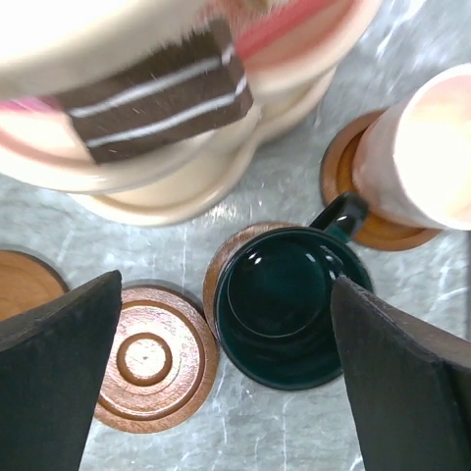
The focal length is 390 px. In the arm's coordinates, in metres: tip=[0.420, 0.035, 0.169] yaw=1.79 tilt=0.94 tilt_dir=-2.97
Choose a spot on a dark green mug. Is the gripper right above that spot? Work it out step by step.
Dark green mug: at (274, 287)
Where the gripper would land: (223, 276)
Offset right in the picture ~ 0.040 m
Offset up in the picture ~ -0.011 m
Picture right, in the arm's axes = (cos(yaw), sin(yaw)) = (cos(1.79), sin(1.79)) = (-0.217, 0.976)
Picture up, in the arm's axes = (-sin(yaw), cos(yaw)) = (-0.976, -0.217)
Move = offset right * picture right + offset up * picture up = 0.040 * (-0.217, 0.976) + (-0.011) * (-0.976, -0.217) = (0.002, 0.041) m
Target = tip + move = (0.420, 0.035) + (0.002, 0.041) = (0.422, 0.076) m
Length of the move = sqrt(0.002**2 + 0.041**2) = 0.041 m
Lined up (within 0.02 m)? 0.041 >= 0.02, so no
